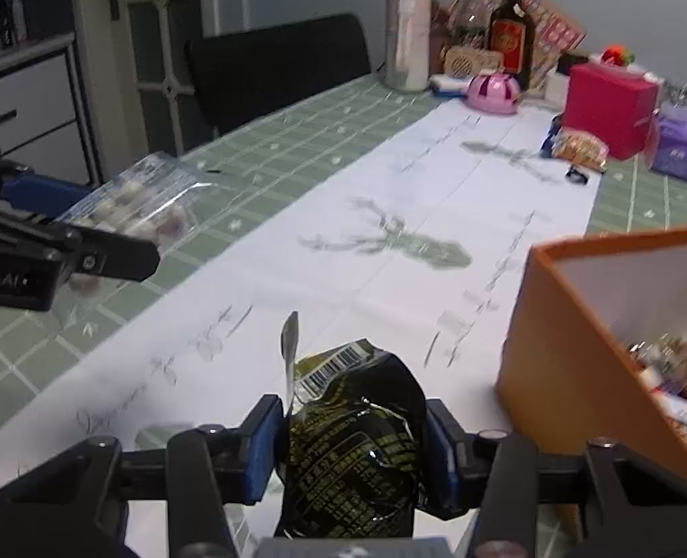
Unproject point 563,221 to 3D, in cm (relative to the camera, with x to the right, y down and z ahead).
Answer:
(23.2, -6.1, 49.8)

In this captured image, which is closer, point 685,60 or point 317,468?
point 317,468

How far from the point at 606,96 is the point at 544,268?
1.768 ft

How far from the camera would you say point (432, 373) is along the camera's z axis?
335mm

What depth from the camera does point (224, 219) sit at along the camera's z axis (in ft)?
1.663

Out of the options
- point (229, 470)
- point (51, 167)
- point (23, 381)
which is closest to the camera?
point (229, 470)

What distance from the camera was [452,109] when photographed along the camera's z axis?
794mm

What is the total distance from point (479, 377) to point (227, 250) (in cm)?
25.4

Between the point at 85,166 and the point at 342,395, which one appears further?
the point at 85,166

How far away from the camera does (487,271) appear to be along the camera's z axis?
1.403 ft

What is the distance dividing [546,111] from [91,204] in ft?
2.665

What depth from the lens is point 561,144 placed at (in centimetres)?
62.6

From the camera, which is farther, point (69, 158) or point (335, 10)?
point (69, 158)

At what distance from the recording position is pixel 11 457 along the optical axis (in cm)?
26.8

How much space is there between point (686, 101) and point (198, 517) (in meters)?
0.992

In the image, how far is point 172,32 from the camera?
4.997 feet

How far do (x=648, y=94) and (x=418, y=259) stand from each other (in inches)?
19.41

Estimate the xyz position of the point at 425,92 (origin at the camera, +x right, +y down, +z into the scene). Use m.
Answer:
(0.149, -0.343, 0.876)

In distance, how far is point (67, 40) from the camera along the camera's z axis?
1.572 metres

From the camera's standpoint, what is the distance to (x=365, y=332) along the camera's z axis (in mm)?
370

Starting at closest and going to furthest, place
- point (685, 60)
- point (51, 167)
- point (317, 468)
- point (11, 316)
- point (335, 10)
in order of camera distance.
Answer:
point (317, 468), point (11, 316), point (685, 60), point (335, 10), point (51, 167)

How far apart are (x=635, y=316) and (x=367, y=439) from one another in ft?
0.931

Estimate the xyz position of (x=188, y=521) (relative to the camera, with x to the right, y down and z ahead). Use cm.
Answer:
(-2.2, 3.4, 6.3)
